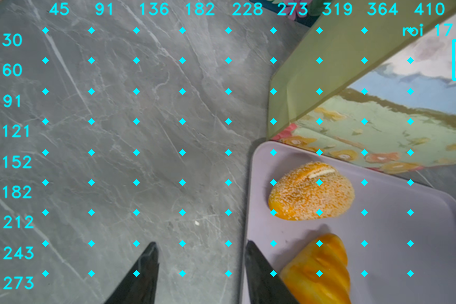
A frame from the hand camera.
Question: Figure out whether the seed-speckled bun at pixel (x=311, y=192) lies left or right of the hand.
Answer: Measured against the claw, the seed-speckled bun at pixel (x=311, y=192) lies right.

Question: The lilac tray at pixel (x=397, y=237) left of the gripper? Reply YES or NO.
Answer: NO.

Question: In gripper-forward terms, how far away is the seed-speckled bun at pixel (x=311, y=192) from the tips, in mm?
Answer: The forward offset of the seed-speckled bun at pixel (x=311, y=192) from the gripper's fingertips along the approach axis is 91 mm.

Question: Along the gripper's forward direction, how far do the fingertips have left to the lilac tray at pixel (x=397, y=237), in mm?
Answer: Counting only the direction the gripper points, the lilac tray at pixel (x=397, y=237) is ahead of the jaw tips by 113 mm.

